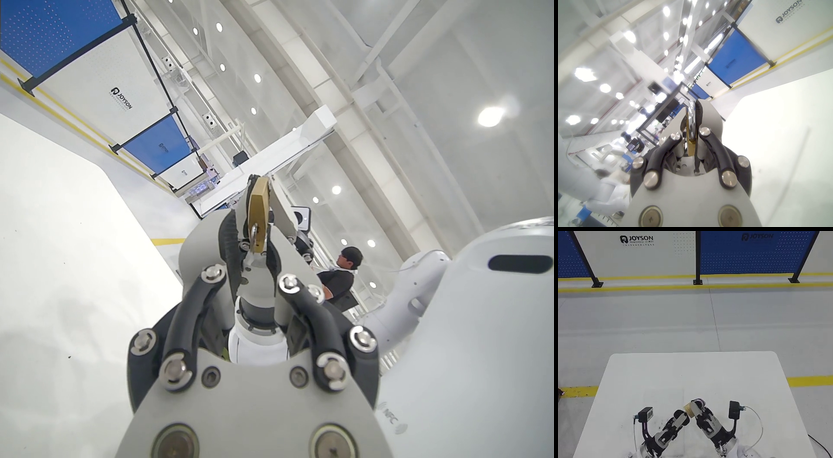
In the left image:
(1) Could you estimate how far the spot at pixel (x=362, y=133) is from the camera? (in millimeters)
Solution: It's roughly 6147 millimeters from the lens.
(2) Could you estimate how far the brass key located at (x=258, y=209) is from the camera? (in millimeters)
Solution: It's roughly 140 millimeters from the lens.
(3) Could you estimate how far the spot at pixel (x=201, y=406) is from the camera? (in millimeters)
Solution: It's roughly 62 millimeters from the lens.
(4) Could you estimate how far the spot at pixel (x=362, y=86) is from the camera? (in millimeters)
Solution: It's roughly 5806 millimeters from the lens.
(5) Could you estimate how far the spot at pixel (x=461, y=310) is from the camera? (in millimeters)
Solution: It's roughly 276 millimeters from the lens.
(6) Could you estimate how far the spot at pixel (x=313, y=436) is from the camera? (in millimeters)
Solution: It's roughly 56 millimeters from the lens.
